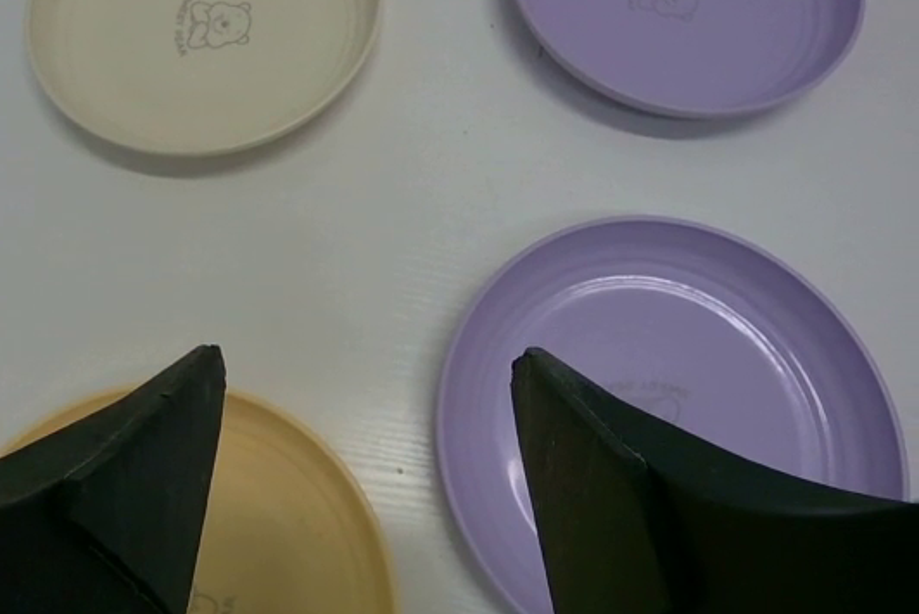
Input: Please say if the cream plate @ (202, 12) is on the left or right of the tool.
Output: It's left for the cream plate @ (202, 12).
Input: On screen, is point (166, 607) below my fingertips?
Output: Yes.
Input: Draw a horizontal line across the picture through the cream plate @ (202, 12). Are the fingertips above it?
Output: No.
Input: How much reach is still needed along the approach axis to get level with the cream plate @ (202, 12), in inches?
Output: About 11.4 inches along the axis.
